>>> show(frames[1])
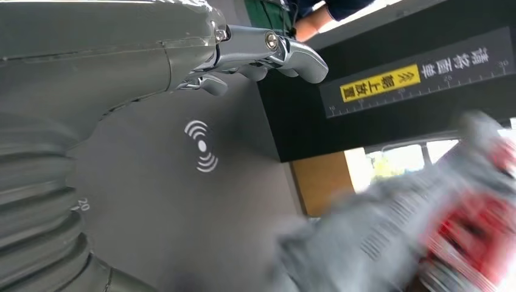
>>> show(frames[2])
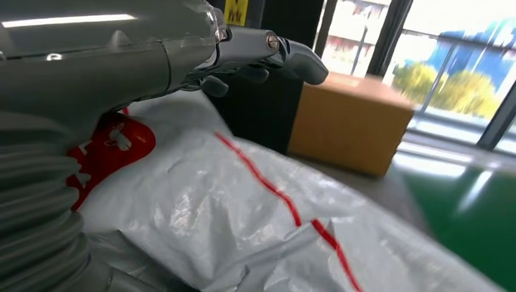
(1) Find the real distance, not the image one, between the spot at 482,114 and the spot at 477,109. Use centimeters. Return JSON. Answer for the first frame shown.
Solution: {"result_cm": 0.6}
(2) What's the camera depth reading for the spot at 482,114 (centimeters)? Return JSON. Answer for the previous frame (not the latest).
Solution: {"result_cm": 22.8}
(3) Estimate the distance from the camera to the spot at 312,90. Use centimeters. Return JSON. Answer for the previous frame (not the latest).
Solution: {"result_cm": 28.1}
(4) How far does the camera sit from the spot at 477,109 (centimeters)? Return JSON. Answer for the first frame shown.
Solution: {"result_cm": 22.9}
